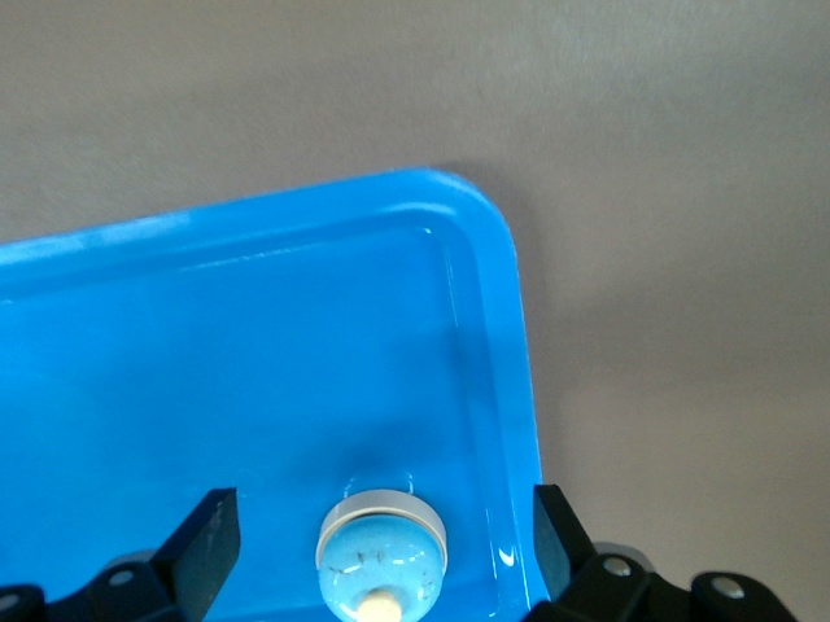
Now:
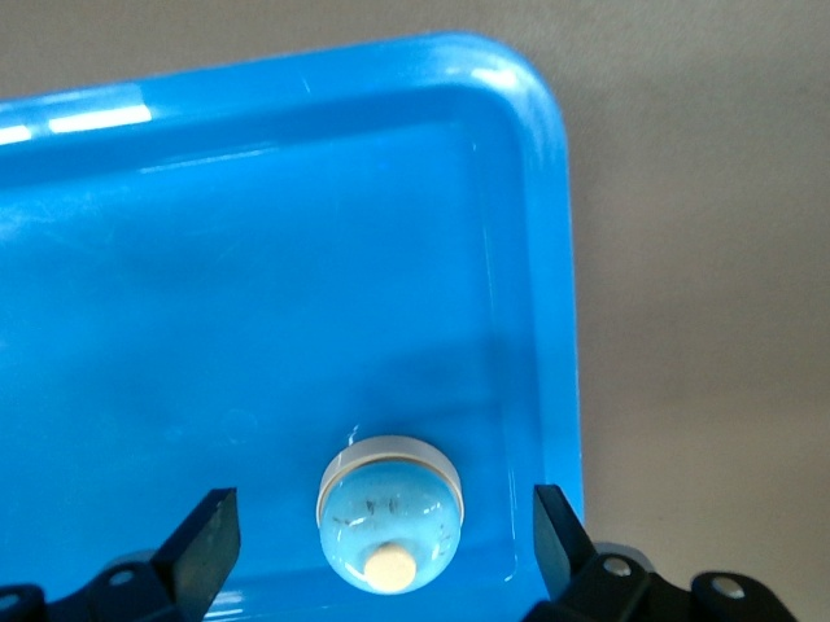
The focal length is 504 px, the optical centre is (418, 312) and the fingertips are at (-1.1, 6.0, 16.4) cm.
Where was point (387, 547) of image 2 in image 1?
[375, 593]
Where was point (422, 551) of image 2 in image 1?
[407, 596]
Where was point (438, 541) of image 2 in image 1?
[422, 586]
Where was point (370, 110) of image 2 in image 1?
[355, 226]
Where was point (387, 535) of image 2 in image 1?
[376, 582]
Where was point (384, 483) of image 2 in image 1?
[373, 535]
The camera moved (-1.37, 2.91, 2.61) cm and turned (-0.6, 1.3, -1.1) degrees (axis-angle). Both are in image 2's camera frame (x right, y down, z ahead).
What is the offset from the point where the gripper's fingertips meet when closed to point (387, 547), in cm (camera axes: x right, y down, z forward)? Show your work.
Match in image 1: (375, 593)
Lens distortion: small
Without the rotation = (375, 593) rotated by (0.6, -1.3, 1.1) degrees = (358, 586)
Disparity in y = 586 - 547 = 39 px
Pixels from centre = 586 - 312 = 274 px
Depth = (focal length · move down - pixels from centre · move ahead) / disparity = (504 · 2.91 - 274 · 2.61) / 39 = (1466.64 - 715.14) / 39 = 751.5 / 39 = 19.3 cm
Right of the camera = (x - centre x) · depth / focal length = (387 - 418) · 19.3 / 504 = -1.2 cm
Down from the camera = (y - centre y) · depth / focal length = (547 - 312) · 19.3 / 504 = 9.0 cm
From the fingertips = (right, down, depth) - fingertips = (-1.2, 9.0, 19.3) - (-1.1, 6.0, 16.4) = (-0.1, 3.0, 2.9) cm
Is that point where the fingertips would close? no
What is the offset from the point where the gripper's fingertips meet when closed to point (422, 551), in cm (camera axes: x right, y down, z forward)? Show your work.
Match in image 1: (407, 596)
Lens distortion: small
Without the rotation = (407, 596) rotated by (0.6, -1.3, 1.1) degrees = (390, 589)
Disparity in y = 589 - 551 = 38 px
Pixels from centre = 589 - 312 = 277 px
Depth = (focal length · move down - pixels from centre · move ahead) / disparity = (504 · 2.91 - 277 · 2.61) / 38 = (1466.64 - 722.97) / 38 = 743.67 / 38 = 19.6 cm
Right of the camera = (x - centre x) · depth / focal length = (422 - 418) · 19.6 / 504 = 0.2 cm
Down from the camera = (y - centre y) · depth / focal length = (551 - 312) · 19.6 / 504 = 9.3 cm
From the fingertips = (right, down, depth) - fingertips = (0.2, 9.3, 19.6) - (-1.1, 6.0, 16.4) = (1.3, 3.3, 3.2) cm
Is that point where the fingertips would close? no
